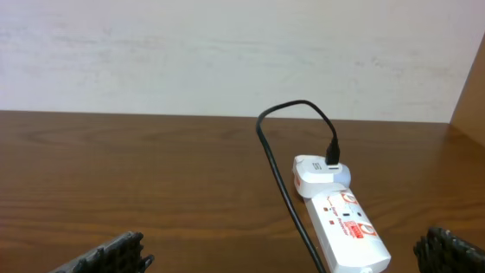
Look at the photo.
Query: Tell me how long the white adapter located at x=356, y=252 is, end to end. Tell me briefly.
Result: I'd put the white adapter located at x=356, y=252 at 6.0 inches.
